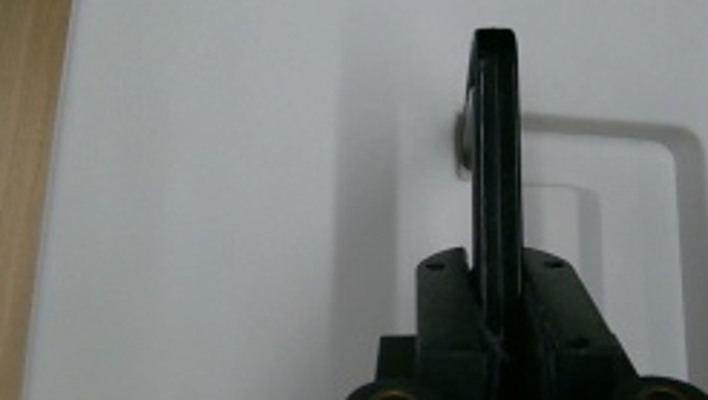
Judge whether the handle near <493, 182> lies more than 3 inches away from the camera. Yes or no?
Yes
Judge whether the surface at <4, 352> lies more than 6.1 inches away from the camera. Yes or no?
Yes
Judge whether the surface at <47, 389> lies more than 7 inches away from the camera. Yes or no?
No
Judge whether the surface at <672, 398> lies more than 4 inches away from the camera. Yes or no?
No
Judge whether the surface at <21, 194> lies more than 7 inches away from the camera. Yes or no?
Yes
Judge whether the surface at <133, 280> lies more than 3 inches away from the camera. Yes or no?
Yes
